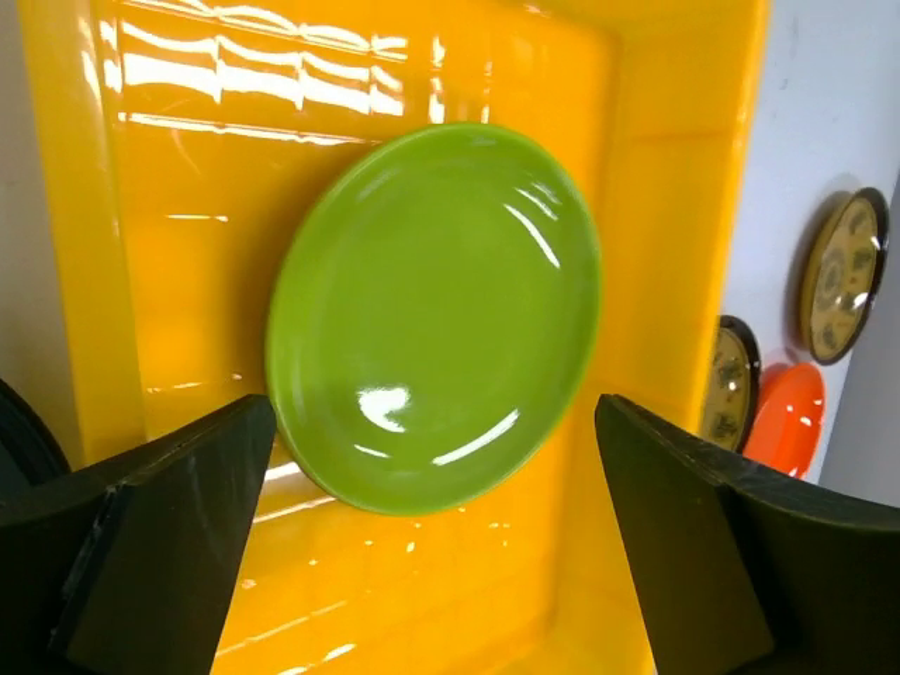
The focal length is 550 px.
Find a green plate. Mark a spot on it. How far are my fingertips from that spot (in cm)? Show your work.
Where the fingertips would meet: pixel (432, 405), depth: about 14.9 cm
Green plate: pixel (436, 308), depth: about 21.4 cm
Forward = object depth - fingertip depth = 21.4 - 14.9 = 6.5 cm
Right of the fingertips: about -0.1 cm
Down from the fingertips: about -3.0 cm
Distance = sqrt(forward^2 + right^2 + down^2) = sqrt(6.5^2 + (-0.1)^2 + (-3.0)^2) = 7.2 cm
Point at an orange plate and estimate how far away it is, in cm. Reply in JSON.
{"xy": [785, 432], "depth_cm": 47.3}
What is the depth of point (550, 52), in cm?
22.8
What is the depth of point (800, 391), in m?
0.462
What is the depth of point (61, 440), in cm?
15.9
